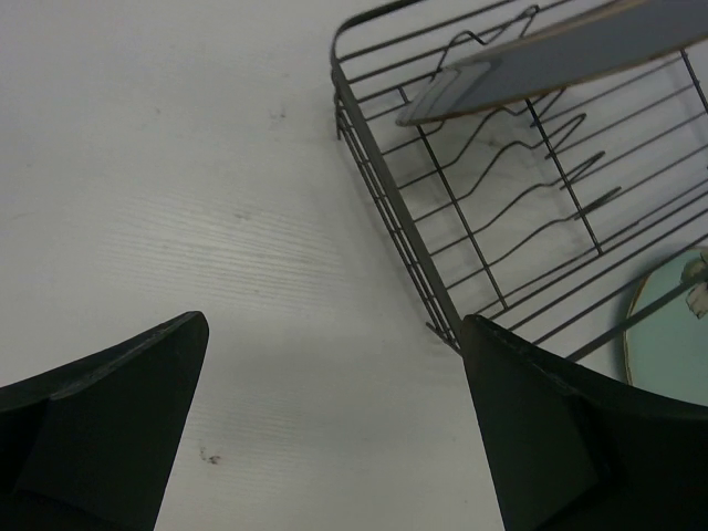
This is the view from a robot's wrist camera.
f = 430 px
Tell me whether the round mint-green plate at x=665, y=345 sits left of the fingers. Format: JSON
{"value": false}
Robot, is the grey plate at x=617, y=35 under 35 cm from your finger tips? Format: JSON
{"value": true}
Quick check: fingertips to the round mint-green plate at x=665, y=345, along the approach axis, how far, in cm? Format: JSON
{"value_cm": 13}
